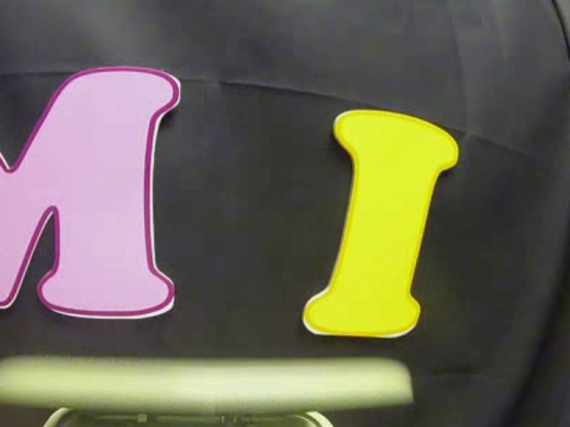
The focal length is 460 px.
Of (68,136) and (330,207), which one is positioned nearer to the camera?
(68,136)

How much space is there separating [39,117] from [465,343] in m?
0.610

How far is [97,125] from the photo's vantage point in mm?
424

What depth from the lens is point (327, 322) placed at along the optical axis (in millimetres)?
512

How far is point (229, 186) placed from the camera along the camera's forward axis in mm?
467

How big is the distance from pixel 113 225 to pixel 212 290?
0.133m

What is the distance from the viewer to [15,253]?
1.343ft

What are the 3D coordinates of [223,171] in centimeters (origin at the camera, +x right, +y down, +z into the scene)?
(-6.1, -5.0, 46.4)

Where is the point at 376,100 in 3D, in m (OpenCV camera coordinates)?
(0.112, -0.152, 0.502)

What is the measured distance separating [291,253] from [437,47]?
0.365 meters

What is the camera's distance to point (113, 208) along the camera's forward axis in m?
0.435

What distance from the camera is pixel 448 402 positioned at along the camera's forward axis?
0.575m

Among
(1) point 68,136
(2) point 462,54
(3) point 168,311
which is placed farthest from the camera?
(2) point 462,54

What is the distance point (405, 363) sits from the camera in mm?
548

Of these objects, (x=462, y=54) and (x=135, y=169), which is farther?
(x=462, y=54)

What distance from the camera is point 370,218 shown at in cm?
50.9

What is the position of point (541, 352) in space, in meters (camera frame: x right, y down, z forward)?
(0.429, 0.205, 0.603)

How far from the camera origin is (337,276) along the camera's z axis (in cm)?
50.8

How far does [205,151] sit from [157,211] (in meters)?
0.087

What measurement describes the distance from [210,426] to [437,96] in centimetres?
48.8

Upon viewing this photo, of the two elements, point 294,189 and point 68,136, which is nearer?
point 68,136

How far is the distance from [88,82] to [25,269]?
23.9cm

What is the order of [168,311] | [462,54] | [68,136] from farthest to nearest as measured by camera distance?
[462,54]
[168,311]
[68,136]
